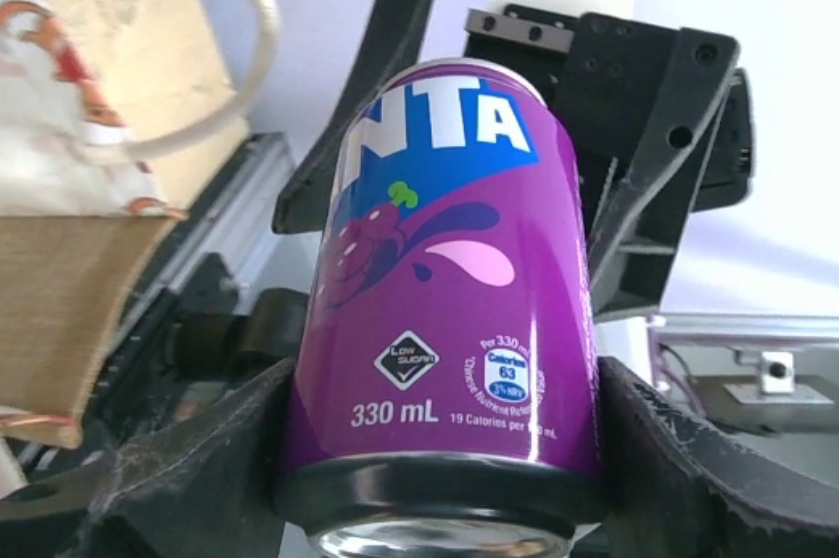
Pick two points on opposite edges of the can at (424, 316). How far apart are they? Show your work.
True size ≈ 5.8 cm
Endpoints: (306, 322), (589, 309)
Size in the image = sqrt((589 - 306)^2 + (322 - 309)^2) = 283 px
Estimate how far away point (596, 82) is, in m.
0.239
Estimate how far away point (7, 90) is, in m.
0.295
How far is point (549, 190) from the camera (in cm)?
13.9
